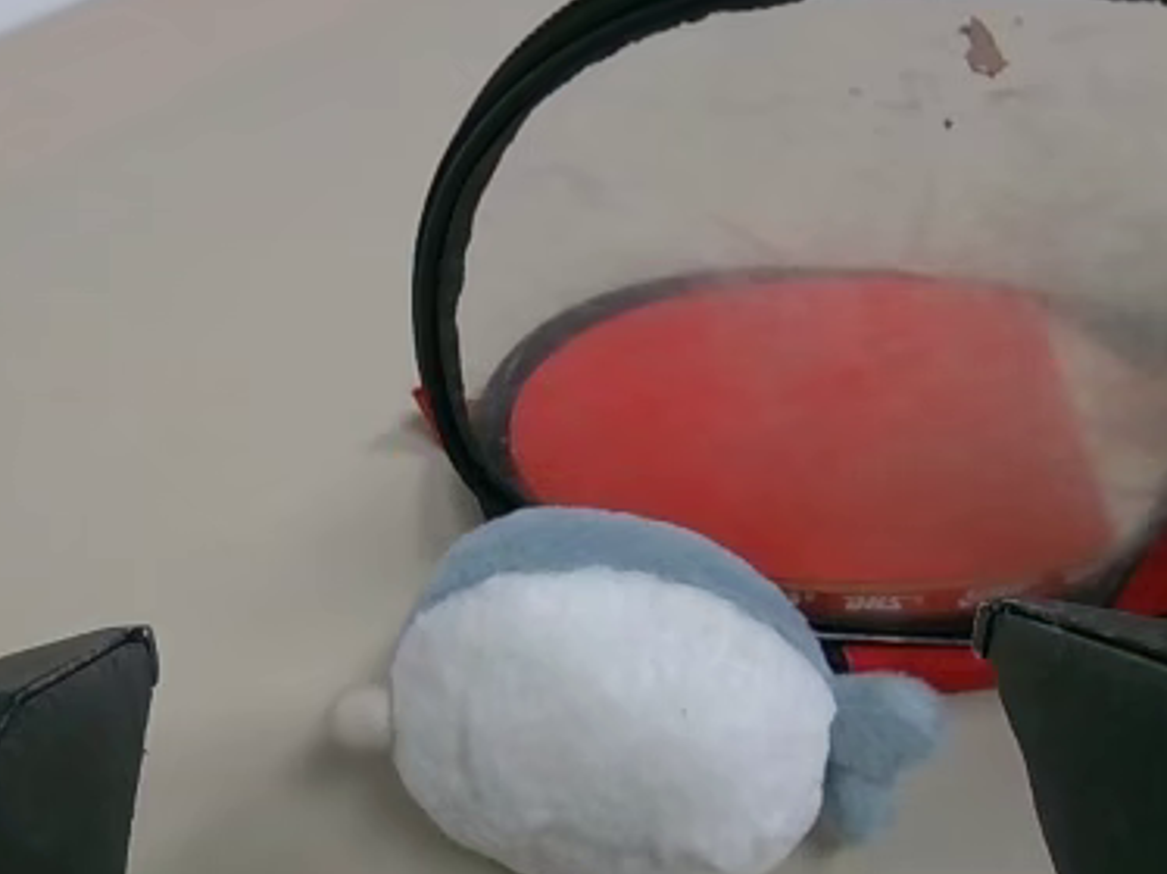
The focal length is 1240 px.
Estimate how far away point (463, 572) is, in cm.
20.8
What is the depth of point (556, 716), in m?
0.189
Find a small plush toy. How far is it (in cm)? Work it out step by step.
Pixel: (606, 710)
Edge pixels: (429, 584), (799, 838)
Span in pixels = sqrt((799 - 429)^2 + (838 - 584)^2) = 449 px
True span: about 7.1 cm
Depth = focal length * true span / span in pixels = 1240 * 7.1 / 449 = 19.6 cm
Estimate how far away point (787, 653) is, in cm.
19.4
